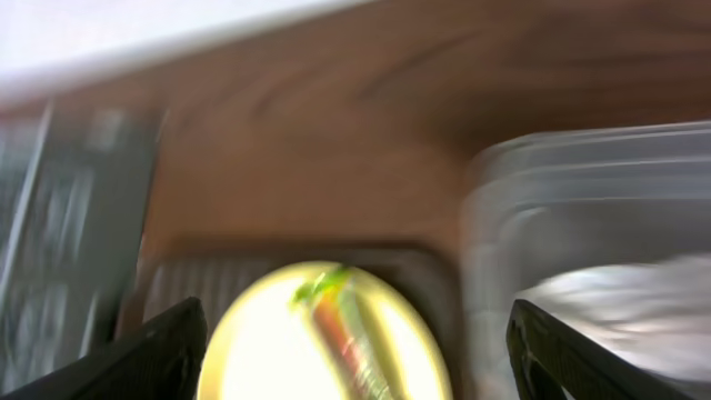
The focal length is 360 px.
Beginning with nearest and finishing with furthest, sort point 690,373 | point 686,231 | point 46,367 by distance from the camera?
point 690,373, point 686,231, point 46,367

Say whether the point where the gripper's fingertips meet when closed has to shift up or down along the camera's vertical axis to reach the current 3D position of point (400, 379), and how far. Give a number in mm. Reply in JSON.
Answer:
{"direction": "down", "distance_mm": 91}

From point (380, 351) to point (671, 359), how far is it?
0.170 metres

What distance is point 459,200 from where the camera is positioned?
0.274 m

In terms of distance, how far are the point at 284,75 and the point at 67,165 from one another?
0.673 feet

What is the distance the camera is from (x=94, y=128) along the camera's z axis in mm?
420

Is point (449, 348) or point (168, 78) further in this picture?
point (168, 78)

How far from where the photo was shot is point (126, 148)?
1.161 ft

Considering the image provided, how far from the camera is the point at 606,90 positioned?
0.261 m

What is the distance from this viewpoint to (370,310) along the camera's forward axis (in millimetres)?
264

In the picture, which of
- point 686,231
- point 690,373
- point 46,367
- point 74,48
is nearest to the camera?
point 690,373

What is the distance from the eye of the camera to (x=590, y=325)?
0.703ft

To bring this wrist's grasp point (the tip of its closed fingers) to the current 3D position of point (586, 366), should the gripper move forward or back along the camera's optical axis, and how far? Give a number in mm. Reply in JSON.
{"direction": "back", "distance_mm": 30}

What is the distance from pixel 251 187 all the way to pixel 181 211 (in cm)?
8.0

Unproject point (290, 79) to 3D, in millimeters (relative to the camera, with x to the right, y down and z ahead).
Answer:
(-60, -116, 352)

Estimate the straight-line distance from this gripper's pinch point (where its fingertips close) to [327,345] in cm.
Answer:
19.2

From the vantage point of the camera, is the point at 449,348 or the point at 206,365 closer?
the point at 449,348

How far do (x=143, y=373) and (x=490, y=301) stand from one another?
0.728ft

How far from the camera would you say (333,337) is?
0.269 metres

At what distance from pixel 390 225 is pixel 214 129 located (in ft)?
0.684

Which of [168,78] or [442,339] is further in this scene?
[168,78]

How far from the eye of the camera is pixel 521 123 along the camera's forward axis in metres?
0.274

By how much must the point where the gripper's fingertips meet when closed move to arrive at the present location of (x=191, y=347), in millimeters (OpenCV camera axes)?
(-39, 2, -7)

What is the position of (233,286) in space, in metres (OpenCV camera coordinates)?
(-0.103, 0.076, 0.312)

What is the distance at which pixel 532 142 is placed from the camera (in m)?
0.267

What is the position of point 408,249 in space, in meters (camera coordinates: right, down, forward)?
(0.043, 0.039, 0.276)

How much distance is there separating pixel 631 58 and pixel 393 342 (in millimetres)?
270
